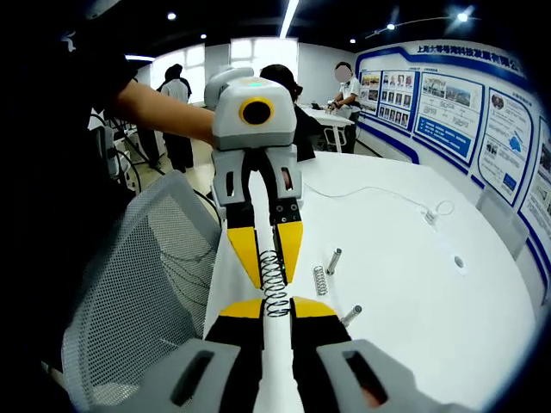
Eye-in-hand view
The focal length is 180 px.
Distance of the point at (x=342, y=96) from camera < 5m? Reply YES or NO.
YES.

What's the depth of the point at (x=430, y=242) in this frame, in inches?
13.9in.

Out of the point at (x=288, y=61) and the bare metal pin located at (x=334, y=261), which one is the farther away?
The point at (x=288, y=61).

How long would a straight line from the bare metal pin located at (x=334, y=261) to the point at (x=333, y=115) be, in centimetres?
261.2cm.

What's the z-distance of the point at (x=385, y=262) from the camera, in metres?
0.315m.

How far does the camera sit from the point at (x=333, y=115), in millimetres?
2297mm.

